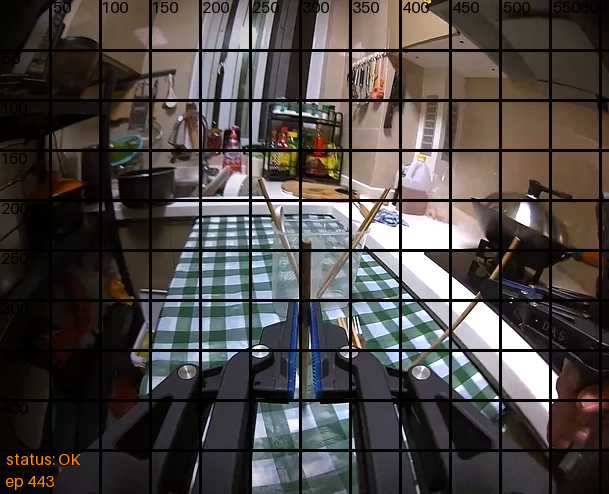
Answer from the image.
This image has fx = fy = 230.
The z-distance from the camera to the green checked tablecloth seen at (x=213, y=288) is 422 mm.
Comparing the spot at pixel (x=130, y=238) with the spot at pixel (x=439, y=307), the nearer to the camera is the spot at pixel (x=439, y=307).
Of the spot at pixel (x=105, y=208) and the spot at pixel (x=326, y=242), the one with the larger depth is the spot at pixel (x=105, y=208).
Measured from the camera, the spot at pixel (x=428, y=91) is 794 mm away.
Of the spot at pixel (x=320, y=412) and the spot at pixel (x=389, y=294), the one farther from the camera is the spot at pixel (x=389, y=294).
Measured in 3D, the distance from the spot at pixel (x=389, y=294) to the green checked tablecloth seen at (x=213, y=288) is 359 mm.
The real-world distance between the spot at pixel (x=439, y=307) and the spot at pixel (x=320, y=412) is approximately 289 mm.
